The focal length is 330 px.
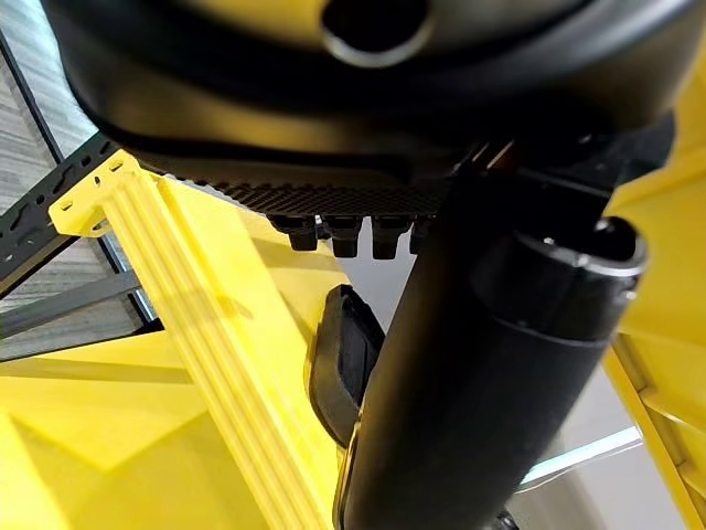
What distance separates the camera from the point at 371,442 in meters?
0.07

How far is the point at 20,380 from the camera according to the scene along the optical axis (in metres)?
0.43

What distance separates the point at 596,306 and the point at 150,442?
693 millimetres

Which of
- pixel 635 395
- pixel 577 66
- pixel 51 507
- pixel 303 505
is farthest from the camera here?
pixel 635 395

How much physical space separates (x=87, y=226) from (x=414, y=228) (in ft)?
0.92

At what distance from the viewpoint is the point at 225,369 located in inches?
8.66

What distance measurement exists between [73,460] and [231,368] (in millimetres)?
409

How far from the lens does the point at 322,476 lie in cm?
23.4

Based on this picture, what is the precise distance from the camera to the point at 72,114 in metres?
0.88

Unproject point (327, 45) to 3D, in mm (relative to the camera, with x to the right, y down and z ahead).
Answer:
(-5, -26, 37)

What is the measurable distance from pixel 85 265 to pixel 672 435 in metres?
1.25

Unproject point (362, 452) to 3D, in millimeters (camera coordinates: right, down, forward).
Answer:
(-2, 39, 75)

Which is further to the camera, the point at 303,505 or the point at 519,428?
the point at 303,505

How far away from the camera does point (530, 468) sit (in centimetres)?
6.1

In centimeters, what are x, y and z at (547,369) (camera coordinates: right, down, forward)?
(2.6, 1.4, 5.0)

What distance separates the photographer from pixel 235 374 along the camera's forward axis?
220 mm

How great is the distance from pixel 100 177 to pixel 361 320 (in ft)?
0.97

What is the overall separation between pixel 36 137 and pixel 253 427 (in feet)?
3.34

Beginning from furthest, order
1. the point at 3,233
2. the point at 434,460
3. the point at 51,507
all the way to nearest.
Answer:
the point at 51,507 > the point at 3,233 > the point at 434,460

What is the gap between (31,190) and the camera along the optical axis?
272 millimetres

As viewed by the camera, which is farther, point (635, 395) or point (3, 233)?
point (635, 395)

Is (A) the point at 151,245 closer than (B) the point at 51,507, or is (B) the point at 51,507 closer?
(A) the point at 151,245

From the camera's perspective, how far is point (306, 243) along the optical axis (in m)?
0.17
